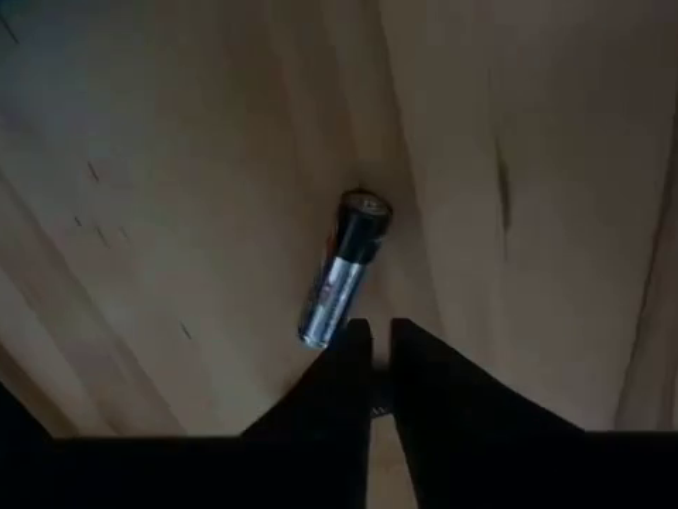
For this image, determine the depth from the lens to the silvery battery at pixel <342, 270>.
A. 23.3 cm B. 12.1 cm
B
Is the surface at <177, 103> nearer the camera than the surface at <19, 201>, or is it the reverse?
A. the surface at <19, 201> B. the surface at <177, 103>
B
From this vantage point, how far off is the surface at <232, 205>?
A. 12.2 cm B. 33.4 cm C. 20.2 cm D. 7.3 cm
A
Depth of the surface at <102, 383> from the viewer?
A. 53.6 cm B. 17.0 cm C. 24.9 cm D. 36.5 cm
B
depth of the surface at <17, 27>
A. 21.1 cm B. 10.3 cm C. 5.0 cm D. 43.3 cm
B
